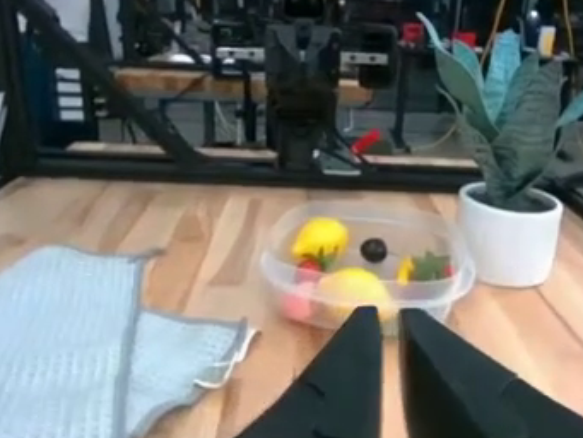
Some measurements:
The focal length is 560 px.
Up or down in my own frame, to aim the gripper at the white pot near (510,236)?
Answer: down
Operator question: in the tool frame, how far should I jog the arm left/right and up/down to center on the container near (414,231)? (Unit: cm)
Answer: right by 5.0 centimetres, down by 12.6 centimetres
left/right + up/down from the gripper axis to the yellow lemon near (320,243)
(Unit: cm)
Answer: left by 3.7 centimetres, down by 11.9 centimetres
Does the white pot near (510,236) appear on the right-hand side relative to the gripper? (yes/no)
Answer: yes
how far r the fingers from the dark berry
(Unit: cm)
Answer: about 40.9 centimetres
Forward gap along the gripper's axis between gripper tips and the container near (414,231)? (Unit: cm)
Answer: about 40.0 centimetres
